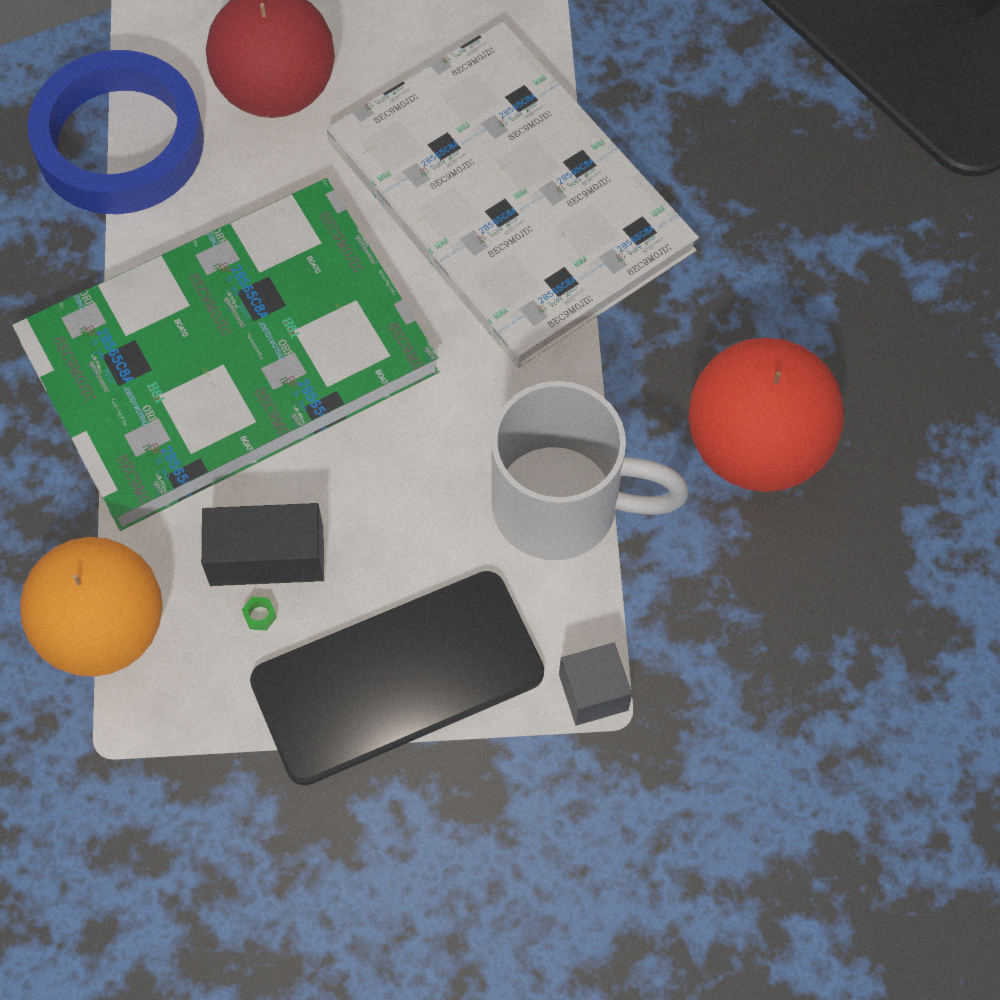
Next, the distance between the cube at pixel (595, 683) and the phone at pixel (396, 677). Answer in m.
roughly 0.107 m
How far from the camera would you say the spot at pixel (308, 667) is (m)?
roughly 1.015 m
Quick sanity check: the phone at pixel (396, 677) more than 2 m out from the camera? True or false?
false
